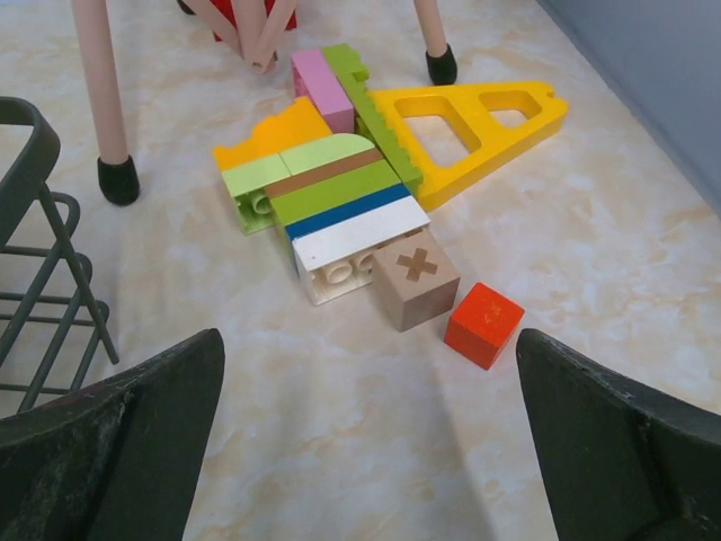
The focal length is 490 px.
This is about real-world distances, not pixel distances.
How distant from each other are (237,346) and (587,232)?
19.6cm

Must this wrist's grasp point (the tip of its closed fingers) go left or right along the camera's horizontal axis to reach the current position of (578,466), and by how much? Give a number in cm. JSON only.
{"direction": "right", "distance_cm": 4.4}

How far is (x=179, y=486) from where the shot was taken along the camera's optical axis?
0.116m

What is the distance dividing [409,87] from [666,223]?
7.37 inches

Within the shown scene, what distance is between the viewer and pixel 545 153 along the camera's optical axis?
11.87 inches

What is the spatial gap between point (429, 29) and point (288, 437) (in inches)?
10.08

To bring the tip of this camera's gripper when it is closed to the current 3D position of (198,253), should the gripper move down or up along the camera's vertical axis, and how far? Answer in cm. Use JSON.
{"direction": "up", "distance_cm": 3.1}

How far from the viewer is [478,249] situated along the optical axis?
261 mm

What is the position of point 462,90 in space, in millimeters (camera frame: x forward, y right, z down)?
(313, 66, -117)

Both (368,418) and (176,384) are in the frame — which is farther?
(368,418)

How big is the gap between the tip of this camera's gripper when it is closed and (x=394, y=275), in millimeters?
71

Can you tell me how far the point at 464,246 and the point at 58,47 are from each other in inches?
13.45

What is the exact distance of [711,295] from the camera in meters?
0.242

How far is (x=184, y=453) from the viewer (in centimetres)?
11.9

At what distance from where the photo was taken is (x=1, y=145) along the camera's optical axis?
0.314 meters

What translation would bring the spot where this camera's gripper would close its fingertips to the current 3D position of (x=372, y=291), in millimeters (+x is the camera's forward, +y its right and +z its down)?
(98, 3, -11)

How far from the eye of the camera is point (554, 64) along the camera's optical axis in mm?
354

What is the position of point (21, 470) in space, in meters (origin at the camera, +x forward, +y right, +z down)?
(0.065, -0.044, 0.026)

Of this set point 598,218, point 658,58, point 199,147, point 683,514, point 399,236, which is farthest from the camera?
point 658,58

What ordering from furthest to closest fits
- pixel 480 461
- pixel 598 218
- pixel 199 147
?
pixel 199 147
pixel 598 218
pixel 480 461

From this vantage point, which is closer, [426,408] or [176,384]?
[176,384]

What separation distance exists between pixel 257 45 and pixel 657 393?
0.967 ft

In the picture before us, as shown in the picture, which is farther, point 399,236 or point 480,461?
point 399,236

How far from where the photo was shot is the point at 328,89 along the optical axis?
0.288m

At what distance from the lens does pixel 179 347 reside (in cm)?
12.6

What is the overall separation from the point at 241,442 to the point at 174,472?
0.322ft

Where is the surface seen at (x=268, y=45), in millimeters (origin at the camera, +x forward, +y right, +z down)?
(304, -56, -139)
